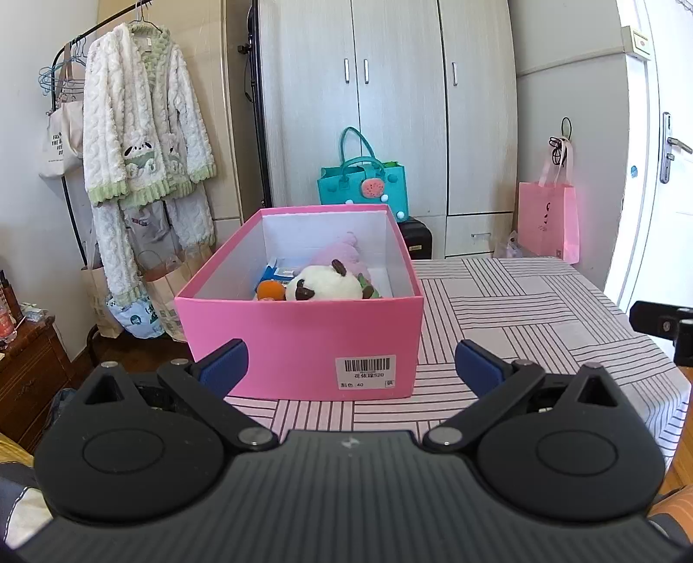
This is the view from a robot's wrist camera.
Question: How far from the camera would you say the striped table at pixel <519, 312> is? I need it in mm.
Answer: 379 mm

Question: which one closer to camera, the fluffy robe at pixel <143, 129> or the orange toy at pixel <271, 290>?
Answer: the orange toy

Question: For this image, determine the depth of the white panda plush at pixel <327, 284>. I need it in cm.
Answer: 28.1 cm

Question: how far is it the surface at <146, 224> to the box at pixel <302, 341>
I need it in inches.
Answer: 51.3 in

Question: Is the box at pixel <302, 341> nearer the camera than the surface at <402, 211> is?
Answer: yes

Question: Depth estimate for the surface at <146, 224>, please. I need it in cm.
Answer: 120.2 cm

